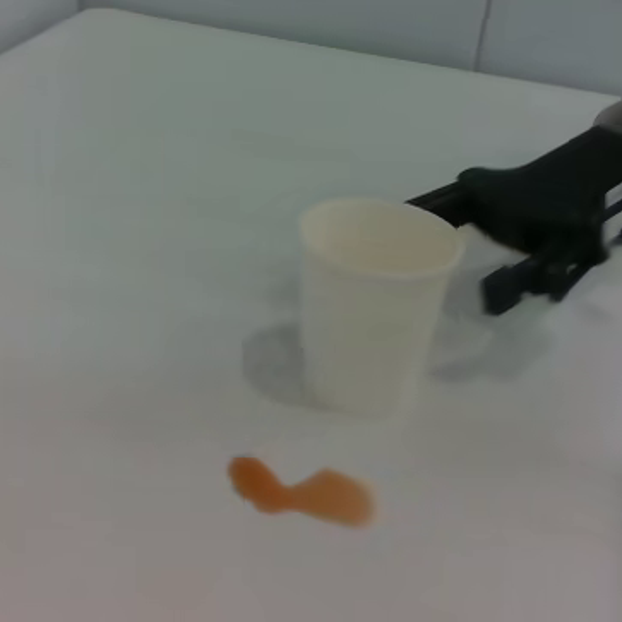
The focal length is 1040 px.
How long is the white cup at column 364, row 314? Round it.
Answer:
10 centimetres or so.
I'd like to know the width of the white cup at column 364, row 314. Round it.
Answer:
Around 6 centimetres, I'd say.
